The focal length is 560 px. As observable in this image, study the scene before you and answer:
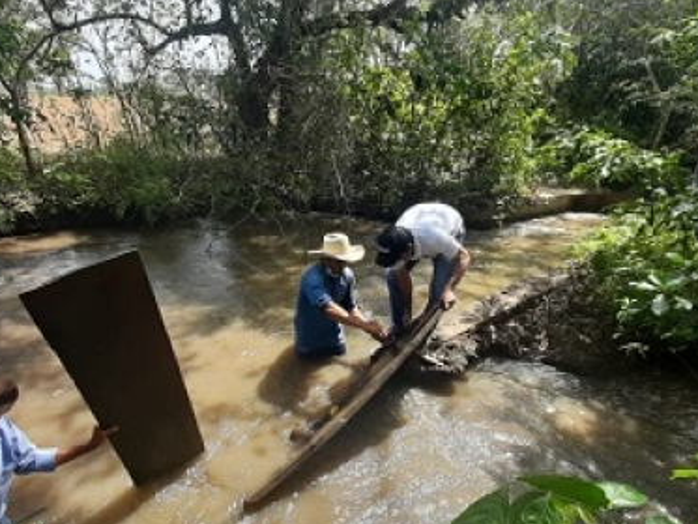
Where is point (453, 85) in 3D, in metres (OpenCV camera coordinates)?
(1.49, -2.53, 8.02)

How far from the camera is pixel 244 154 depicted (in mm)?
8864

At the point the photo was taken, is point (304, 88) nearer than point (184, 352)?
No

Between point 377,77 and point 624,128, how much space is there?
7.83 m

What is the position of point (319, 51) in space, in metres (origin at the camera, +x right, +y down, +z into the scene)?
(-0.45, -3.12, 8.20)

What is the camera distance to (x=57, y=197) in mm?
8497

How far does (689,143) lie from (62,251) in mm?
10310

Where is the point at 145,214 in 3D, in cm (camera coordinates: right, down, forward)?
(-330, -77, 889)

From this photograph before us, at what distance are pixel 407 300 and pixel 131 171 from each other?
5.70 meters

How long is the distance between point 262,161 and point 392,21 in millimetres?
2905

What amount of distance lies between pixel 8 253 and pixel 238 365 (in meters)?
4.63

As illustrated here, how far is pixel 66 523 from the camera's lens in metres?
3.33

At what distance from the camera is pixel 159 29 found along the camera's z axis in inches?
342

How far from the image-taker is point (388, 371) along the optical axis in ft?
14.2

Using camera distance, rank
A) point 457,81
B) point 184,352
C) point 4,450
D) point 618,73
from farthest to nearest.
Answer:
point 618,73 → point 457,81 → point 184,352 → point 4,450

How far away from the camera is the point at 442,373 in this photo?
15.6 ft

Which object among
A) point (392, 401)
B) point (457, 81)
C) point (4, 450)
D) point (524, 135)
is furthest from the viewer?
point (524, 135)

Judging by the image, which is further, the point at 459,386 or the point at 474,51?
the point at 474,51

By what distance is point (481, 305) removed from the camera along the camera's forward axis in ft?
18.4

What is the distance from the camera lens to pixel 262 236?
8.87 meters

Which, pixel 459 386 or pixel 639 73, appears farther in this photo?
pixel 639 73

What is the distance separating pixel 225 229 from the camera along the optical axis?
9106 mm

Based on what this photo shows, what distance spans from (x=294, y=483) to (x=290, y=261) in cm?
448
